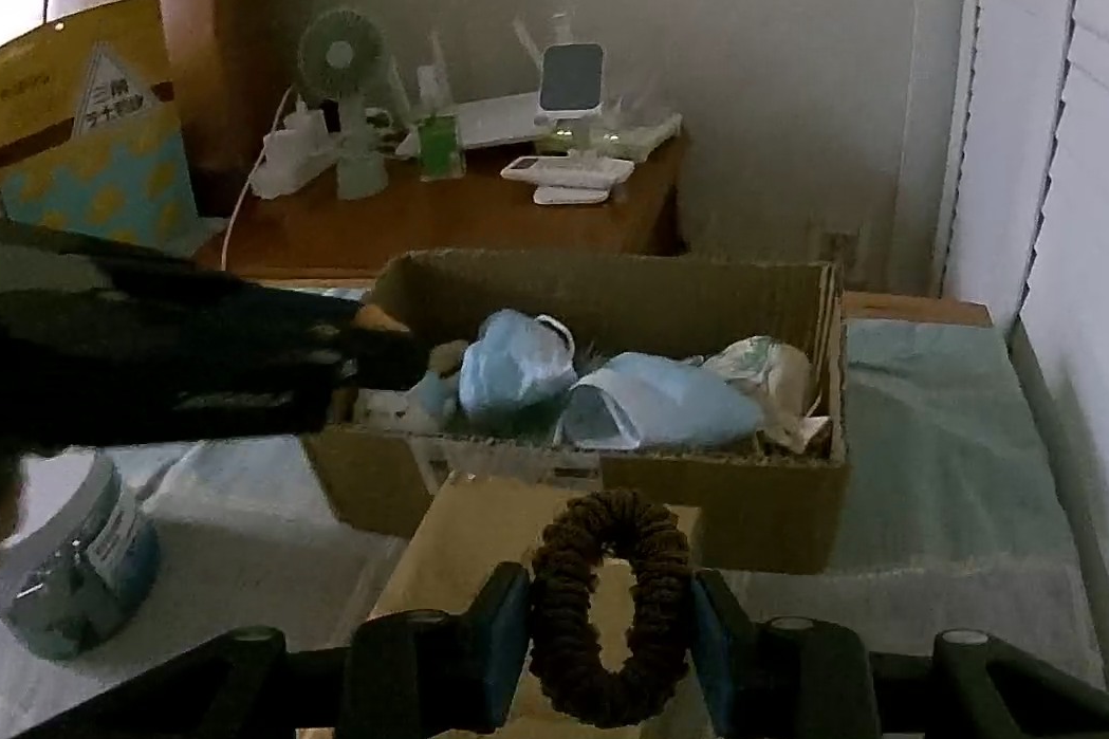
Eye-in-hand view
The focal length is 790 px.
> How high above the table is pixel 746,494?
1.8 inches
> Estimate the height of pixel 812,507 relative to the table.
1.5 inches
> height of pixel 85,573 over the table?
1.4 inches
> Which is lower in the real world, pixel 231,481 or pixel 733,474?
pixel 231,481
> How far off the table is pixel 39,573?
1.9 inches
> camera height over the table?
9.6 inches
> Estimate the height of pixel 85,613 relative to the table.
0.7 inches
